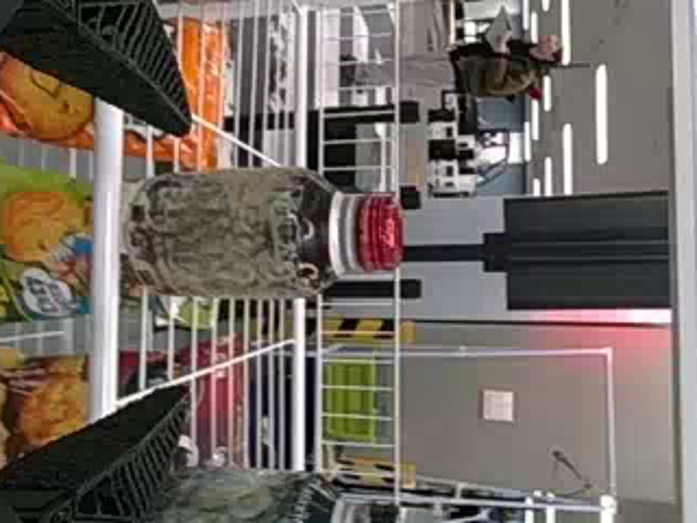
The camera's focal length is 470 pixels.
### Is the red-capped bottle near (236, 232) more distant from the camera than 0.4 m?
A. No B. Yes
A

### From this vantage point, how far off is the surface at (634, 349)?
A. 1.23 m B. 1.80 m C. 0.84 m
B

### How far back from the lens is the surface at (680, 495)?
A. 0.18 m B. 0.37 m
B

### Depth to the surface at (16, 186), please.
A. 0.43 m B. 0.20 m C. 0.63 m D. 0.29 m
A

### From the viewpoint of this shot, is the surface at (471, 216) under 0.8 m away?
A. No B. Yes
A

